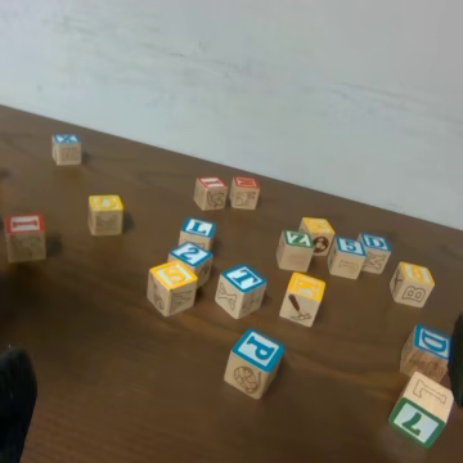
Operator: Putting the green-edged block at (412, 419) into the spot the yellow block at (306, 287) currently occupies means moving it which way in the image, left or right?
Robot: Left
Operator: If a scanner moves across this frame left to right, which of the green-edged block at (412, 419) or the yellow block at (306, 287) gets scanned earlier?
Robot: The yellow block
